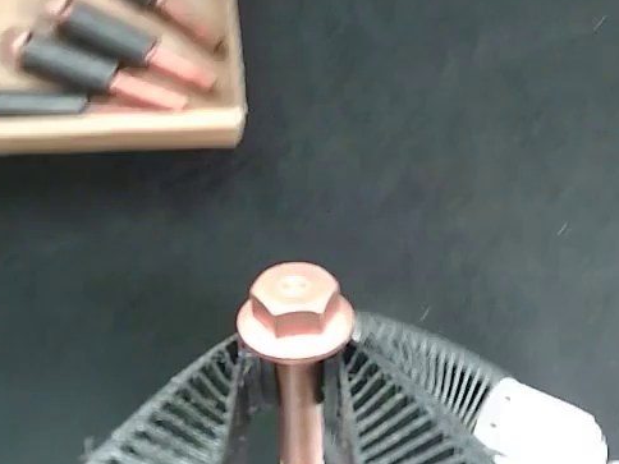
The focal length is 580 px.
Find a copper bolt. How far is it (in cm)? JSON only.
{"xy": [296, 321], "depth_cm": 11.0}
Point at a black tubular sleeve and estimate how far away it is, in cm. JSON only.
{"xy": [91, 27], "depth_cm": 24.2}
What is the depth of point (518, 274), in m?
0.303
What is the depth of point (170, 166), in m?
0.263
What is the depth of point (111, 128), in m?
0.231
